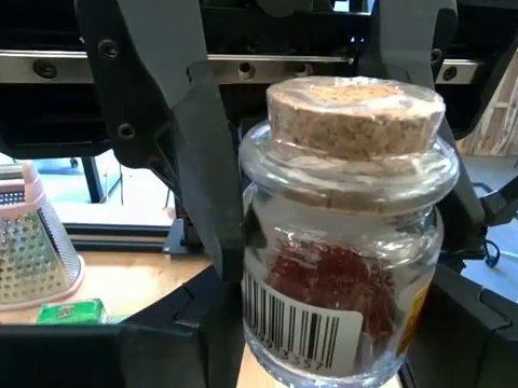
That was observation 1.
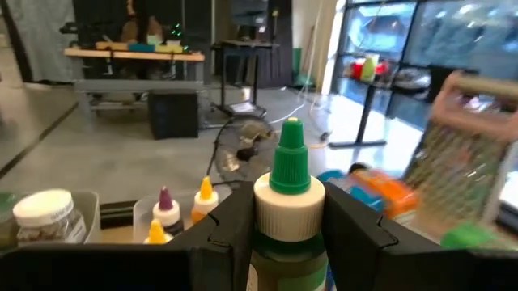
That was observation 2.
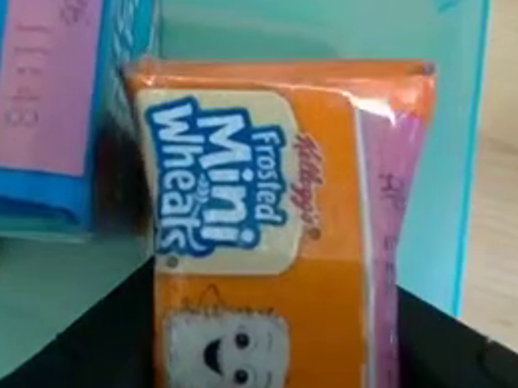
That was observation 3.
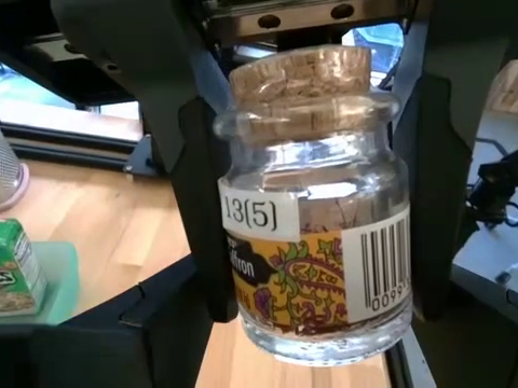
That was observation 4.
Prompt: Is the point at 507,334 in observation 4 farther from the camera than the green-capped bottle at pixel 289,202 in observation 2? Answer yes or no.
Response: no

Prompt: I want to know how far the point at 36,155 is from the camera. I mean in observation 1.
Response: approx. 4.9 inches

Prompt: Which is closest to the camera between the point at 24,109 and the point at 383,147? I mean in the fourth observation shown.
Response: the point at 383,147

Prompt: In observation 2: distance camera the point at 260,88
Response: approx. 191.5 inches

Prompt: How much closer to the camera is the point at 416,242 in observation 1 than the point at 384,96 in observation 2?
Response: 154.2 inches

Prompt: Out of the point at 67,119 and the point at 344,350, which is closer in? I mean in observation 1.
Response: the point at 344,350

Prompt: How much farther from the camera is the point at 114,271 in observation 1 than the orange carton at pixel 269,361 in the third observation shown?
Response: 24.9 inches

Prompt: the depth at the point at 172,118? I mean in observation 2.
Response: approx. 102.9 inches

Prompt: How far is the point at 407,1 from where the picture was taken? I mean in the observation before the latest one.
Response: approx. 8.5 inches

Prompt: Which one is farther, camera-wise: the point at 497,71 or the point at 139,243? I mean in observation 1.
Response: the point at 139,243

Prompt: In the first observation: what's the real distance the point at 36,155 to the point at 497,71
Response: approx. 6.9 inches

